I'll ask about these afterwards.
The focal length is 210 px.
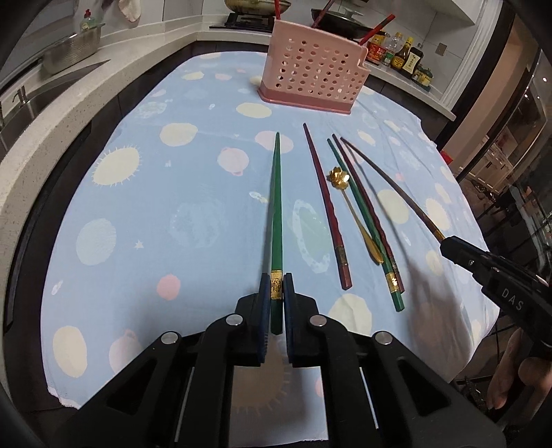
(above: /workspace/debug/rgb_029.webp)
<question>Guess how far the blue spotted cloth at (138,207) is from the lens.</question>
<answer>0.17 meters</answer>
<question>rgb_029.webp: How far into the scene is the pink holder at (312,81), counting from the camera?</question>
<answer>0.29 meters</answer>
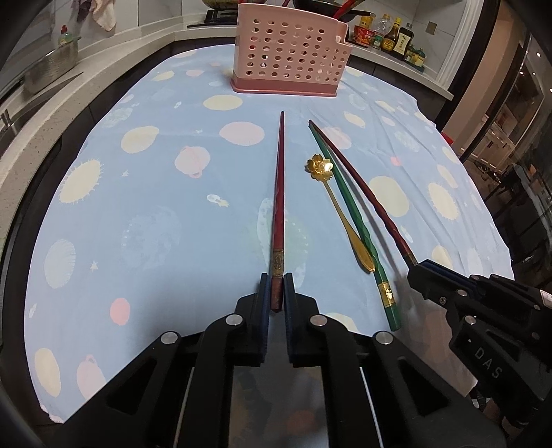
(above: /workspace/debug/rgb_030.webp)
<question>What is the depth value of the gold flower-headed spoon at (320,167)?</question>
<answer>0.19 meters</answer>
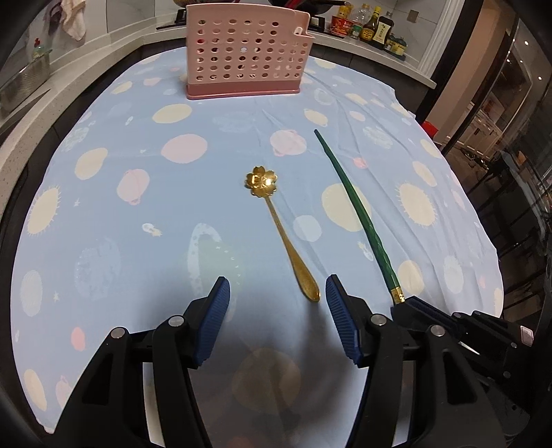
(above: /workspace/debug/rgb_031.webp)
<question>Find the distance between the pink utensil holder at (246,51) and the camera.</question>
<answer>0.21 meters</answer>
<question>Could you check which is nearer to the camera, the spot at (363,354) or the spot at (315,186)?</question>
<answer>The spot at (363,354)</answer>
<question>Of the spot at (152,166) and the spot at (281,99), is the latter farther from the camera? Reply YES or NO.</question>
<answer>YES</answer>
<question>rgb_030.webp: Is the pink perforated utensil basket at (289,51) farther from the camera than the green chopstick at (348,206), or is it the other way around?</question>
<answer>The pink perforated utensil basket</answer>
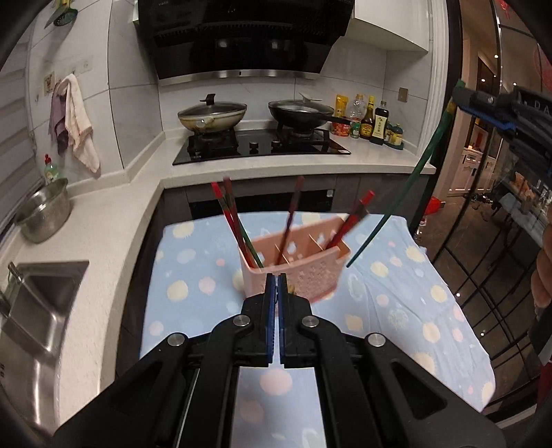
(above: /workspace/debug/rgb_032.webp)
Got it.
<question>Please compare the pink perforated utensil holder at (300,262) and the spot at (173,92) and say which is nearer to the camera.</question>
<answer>The pink perforated utensil holder at (300,262)</answer>
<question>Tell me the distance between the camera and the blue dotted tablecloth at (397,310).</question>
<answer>0.36 meters</answer>
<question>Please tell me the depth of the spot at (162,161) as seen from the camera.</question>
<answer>0.78 meters</answer>
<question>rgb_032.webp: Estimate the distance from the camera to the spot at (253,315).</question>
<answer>0.08 meters</answer>
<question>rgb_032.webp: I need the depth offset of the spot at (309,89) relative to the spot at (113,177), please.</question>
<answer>0.50 meters</answer>
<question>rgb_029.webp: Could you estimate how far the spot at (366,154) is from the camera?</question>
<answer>0.29 meters</answer>
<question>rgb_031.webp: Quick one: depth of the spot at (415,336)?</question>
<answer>0.07 meters</answer>
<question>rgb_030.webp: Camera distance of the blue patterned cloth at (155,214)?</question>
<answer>0.15 meters</answer>
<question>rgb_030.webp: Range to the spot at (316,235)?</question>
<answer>0.16 meters</answer>
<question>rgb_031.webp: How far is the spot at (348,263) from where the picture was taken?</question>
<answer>0.16 meters</answer>
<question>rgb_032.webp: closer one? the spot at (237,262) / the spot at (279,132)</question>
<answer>The spot at (237,262)</answer>
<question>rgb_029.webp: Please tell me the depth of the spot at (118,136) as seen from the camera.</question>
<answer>0.21 meters</answer>
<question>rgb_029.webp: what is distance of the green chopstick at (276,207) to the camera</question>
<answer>0.19 meters</answer>
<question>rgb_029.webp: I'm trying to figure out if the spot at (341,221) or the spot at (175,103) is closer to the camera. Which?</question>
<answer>The spot at (341,221)</answer>
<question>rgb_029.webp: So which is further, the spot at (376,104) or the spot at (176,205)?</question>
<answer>The spot at (376,104)</answer>
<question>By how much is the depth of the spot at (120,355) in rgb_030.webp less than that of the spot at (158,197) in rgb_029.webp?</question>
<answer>0.09 meters</answer>
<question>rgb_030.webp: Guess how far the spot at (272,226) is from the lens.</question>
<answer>0.16 meters</answer>
